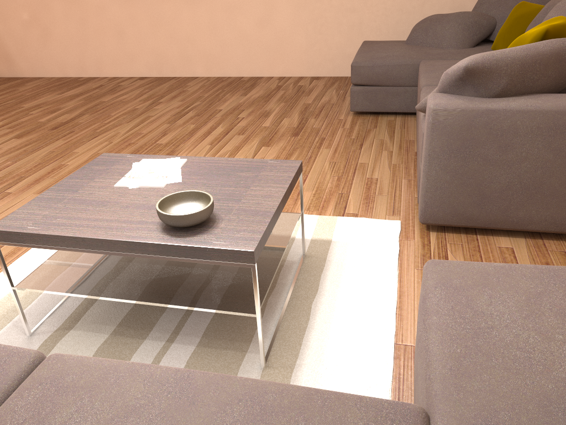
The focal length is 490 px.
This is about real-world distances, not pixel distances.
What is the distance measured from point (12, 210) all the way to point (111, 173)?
1449 mm

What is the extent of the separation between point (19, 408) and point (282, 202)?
3.98 feet

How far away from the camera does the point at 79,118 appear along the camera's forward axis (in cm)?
543

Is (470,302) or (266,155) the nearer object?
(470,302)

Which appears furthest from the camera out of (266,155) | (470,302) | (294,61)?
(294,61)

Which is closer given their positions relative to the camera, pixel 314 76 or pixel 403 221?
pixel 403 221

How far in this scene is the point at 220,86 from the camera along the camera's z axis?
6451 millimetres

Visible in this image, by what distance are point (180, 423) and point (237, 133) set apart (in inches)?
150

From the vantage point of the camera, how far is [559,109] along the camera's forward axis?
2359 mm

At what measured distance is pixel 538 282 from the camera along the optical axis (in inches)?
57.0

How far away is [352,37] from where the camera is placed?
20.8ft

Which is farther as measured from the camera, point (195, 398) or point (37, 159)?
point (37, 159)

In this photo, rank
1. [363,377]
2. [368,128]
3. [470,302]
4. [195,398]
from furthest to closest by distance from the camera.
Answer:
[368,128], [363,377], [470,302], [195,398]

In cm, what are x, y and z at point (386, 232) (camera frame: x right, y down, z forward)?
(60, 12, 284)

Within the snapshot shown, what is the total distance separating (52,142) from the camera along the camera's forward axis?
15.5ft

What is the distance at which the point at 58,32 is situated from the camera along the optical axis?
7.27 meters

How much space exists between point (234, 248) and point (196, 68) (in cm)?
584

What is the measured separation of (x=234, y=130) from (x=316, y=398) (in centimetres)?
387

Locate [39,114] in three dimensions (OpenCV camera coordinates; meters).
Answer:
(-2.82, -1.14, 5.67)

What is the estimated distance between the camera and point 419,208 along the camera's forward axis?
2.78 m

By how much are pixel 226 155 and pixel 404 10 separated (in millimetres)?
3406

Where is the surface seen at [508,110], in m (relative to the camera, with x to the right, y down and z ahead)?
(1.11, -0.50, 2.41)

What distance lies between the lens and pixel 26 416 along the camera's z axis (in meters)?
1.11
